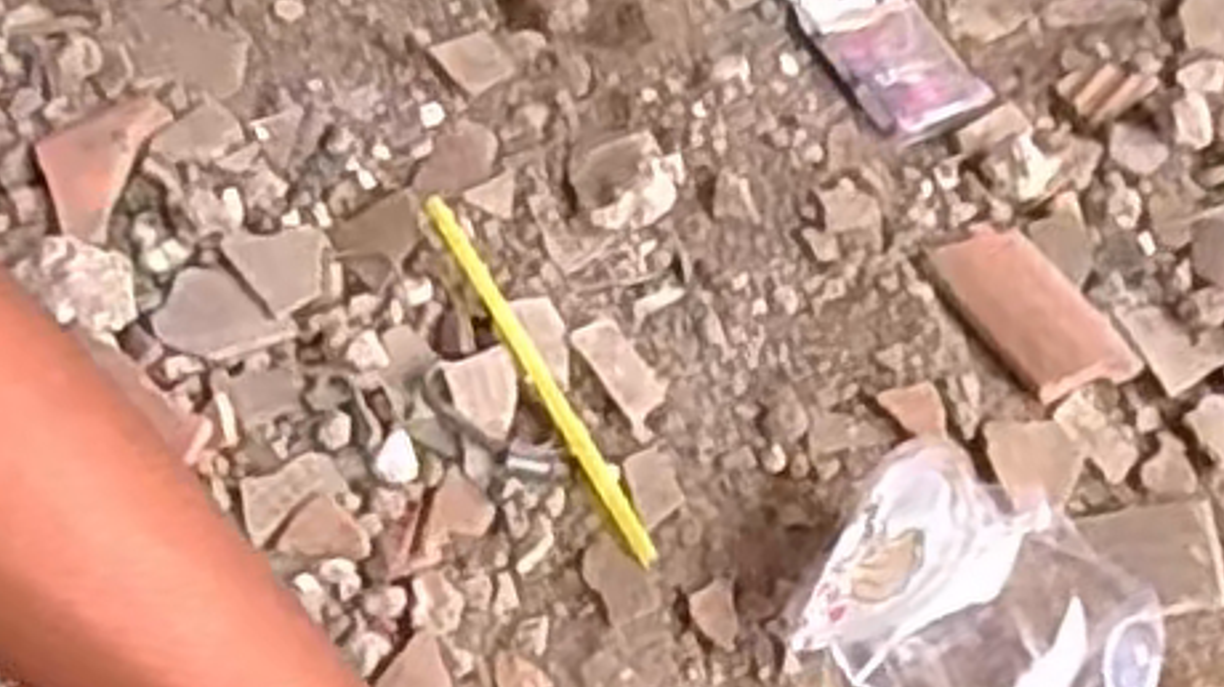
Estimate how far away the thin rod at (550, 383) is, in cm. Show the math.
Endpoints: (422, 198), (654, 564)
True size: about 18.7 cm
Size in the image = sqrt((654 - 422)^2 + (564 - 198)^2) = 433 px
Focal length: about 1630 px
Depth = focal length * true size / size in the image = 1630 * 18.7 / 433 = 70.4 cm
